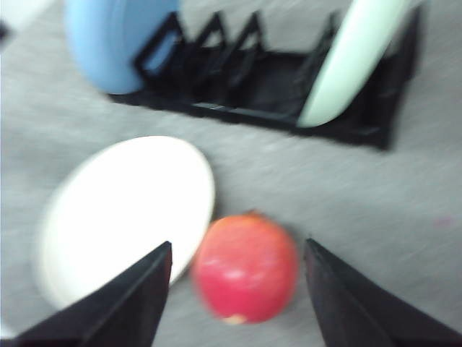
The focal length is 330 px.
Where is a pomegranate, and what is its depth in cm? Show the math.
Position in the image: (246, 260)
Opposite edges: (221, 318), (272, 221)
Size in pixels = √((272 - 221)² + (318 - 221)²) = 110 px
True size ≈ 7.7 cm
Distance from the camera = focal length · true size / size in pixels = 330 · 7.7 / 110 = 23.1 cm
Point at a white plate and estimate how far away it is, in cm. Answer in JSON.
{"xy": [141, 194], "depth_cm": 37.4}
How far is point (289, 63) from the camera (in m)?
0.408
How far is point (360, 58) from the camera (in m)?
0.210
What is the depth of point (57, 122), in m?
0.509
